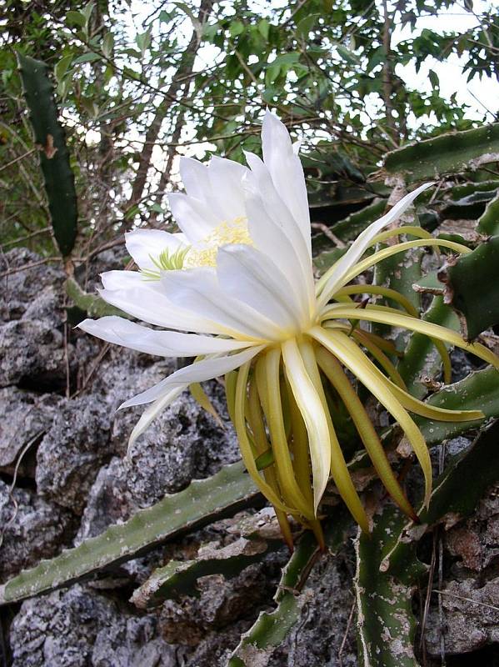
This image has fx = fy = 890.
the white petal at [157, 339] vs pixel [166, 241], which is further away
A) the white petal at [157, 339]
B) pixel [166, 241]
B)
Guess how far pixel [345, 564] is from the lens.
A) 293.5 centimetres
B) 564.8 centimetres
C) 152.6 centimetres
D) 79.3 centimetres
D)
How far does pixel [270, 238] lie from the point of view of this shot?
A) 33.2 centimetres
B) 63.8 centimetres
B)
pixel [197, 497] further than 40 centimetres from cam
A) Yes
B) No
A)
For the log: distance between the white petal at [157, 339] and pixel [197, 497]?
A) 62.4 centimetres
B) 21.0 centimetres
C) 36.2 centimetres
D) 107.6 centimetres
B)
